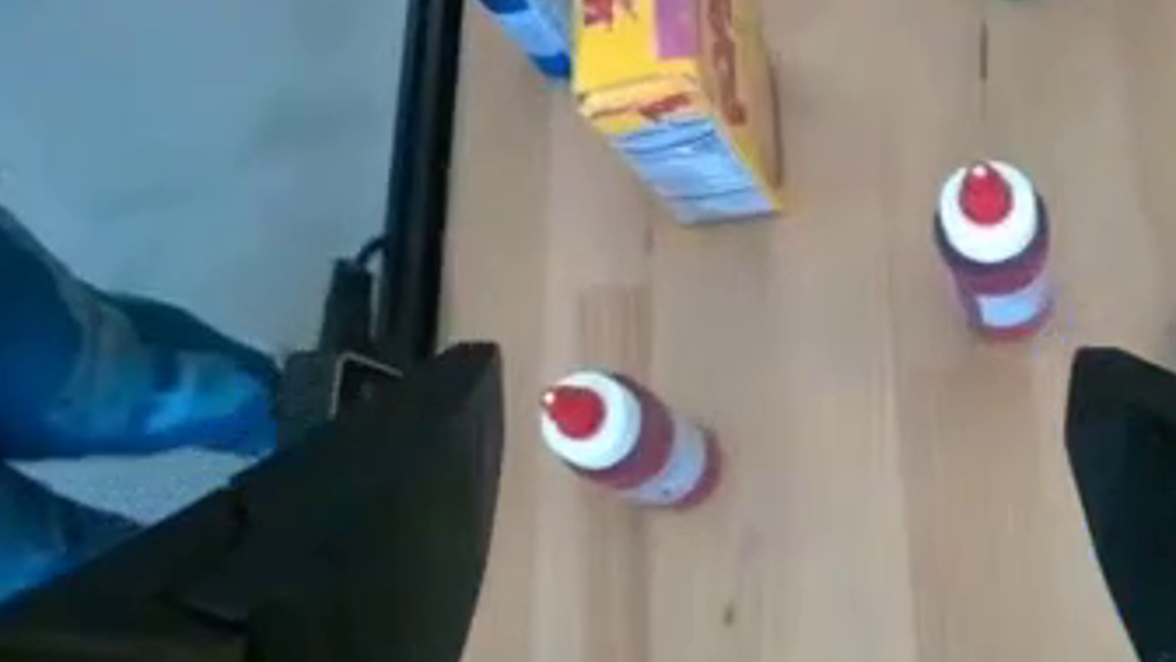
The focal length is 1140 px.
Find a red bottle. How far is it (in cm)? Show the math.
Position in the image: (988, 197)
Edges: (944, 253), (1048, 247)
Apparent size = sqrt((1048 - 944)^2 + (253 - 247)^2) = 104 px
Real size ≈ 3.2 cm
Distance from the camera = focal length * real size / apparent size = 1140 * 3.2 / 104 = 35.1 cm
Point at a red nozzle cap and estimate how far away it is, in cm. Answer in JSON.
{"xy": [575, 404], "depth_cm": 33.8}
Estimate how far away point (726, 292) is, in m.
0.45
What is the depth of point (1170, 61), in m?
0.43
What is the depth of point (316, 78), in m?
1.67
